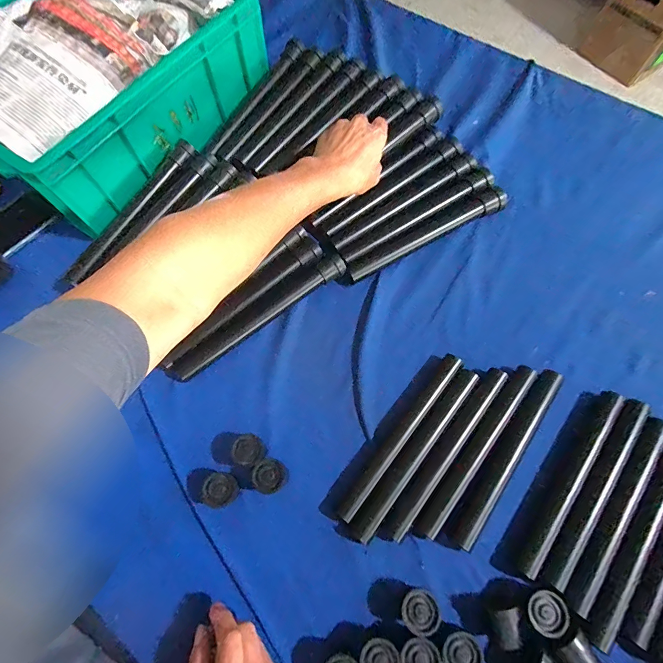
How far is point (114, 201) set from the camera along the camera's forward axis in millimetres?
517

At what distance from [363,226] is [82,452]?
416 millimetres

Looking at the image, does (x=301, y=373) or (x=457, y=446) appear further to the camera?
(x=301, y=373)

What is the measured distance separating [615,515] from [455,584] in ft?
0.57

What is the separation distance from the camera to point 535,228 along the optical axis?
1.719ft

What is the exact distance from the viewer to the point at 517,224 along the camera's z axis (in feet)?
1.73

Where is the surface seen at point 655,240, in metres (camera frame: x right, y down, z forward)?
(0.440, -0.124, 0.511)

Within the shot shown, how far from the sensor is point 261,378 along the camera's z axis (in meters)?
0.47

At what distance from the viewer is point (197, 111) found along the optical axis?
0.54 metres

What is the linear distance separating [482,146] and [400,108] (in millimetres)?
143

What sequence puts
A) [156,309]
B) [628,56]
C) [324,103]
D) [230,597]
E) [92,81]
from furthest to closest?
[628,56], [324,103], [92,81], [230,597], [156,309]

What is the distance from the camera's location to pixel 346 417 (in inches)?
17.62

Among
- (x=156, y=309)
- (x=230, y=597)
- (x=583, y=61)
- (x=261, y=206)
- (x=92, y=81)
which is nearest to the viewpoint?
(x=156, y=309)

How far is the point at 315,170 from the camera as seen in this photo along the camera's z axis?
400 mm

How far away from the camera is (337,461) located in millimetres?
434

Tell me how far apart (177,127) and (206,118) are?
0.05 m

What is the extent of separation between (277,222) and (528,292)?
34.4 centimetres

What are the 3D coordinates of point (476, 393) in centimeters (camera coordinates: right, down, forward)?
(16.7, 7.1, 43.2)

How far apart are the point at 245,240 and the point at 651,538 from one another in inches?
18.90

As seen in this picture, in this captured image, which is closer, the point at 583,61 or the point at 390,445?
the point at 390,445

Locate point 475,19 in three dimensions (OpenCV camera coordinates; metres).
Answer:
(0.718, -1.562, 1.880)

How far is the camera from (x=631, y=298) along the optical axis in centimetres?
48.1

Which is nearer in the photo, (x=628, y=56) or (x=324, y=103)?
(x=324, y=103)
